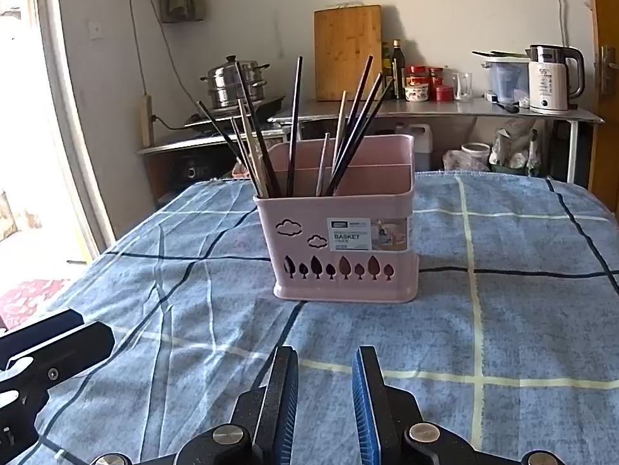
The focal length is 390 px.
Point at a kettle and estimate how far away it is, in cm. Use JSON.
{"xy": [546, 69], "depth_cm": 99.7}
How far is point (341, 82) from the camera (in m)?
1.590
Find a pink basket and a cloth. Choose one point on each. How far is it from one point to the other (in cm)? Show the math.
Pink basket: pixel (343, 246), depth ≈ 35.7 cm
Cloth: pixel (518, 346), depth ≈ 28.3 cm
Offset across the image ≈ 16.3 cm
Depth offset = 35.7 − 28.3 = 7.4 cm
Total distance = √(offset across the image² + depth offset²) = √(16.3² + 7.4²) = 17.9 cm
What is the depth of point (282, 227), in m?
0.363
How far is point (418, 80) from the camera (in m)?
1.467
